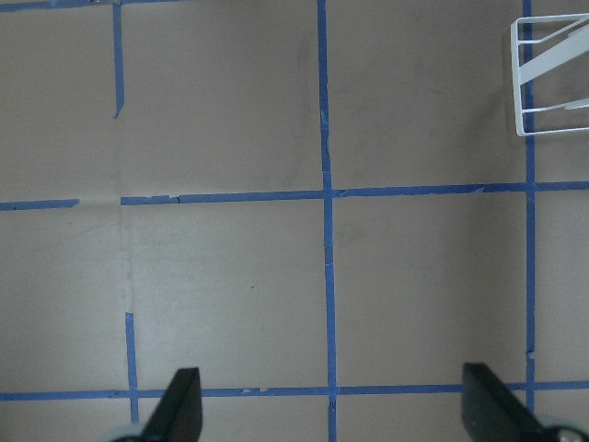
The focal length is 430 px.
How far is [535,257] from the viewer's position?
504 mm

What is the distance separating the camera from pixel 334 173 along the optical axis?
0.506m

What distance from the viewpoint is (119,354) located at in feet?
1.718

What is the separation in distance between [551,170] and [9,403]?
2.369ft

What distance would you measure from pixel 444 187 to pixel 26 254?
0.513 metres

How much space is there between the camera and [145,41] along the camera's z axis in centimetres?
50.4

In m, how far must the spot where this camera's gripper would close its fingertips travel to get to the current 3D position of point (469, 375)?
0.050

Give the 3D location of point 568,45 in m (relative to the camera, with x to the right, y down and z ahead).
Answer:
(0.246, -0.158, 0.387)

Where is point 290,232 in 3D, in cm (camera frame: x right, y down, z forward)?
(-1.1, 1.7, 51.1)

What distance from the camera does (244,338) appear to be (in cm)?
51.9

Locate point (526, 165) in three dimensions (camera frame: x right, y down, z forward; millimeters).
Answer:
(267, -62, 499)

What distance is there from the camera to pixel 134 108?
508mm

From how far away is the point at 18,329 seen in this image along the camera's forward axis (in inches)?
20.68

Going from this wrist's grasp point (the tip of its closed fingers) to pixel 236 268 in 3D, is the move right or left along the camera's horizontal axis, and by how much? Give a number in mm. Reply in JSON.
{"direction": "left", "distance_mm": 88}

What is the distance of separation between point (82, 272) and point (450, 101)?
1.597 ft

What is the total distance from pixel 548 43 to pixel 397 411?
470mm

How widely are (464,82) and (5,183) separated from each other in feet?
1.849

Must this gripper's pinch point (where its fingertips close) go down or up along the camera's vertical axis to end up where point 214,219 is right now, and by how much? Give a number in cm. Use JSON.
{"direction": "up", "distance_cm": 5.9}

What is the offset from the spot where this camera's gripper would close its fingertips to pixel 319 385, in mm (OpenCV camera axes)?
(14, 144, 359)

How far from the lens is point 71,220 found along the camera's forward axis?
1.696 ft

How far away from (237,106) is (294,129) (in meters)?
0.072

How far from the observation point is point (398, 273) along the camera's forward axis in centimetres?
51.0
